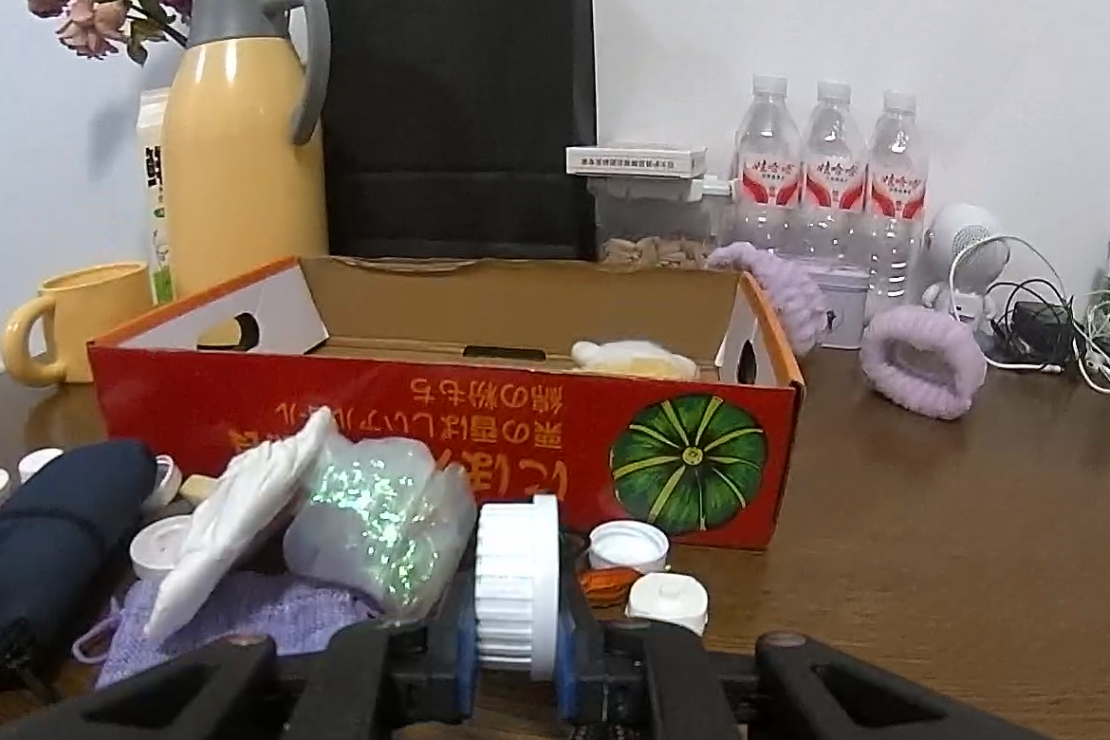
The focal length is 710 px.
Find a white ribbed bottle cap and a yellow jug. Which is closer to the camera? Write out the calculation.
White ribbed bottle cap: at (514, 536), depth ≈ 12.3 cm
Yellow jug: at (246, 202), depth ≈ 49.1 cm
Depths: 12.3 < 49.1
Answer: white ribbed bottle cap
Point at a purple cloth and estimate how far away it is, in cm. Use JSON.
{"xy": [299, 614], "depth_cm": 21.0}
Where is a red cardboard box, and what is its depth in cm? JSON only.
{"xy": [499, 412], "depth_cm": 26.4}
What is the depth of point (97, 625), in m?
0.21
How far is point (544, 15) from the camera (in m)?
0.51
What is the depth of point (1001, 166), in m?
0.54
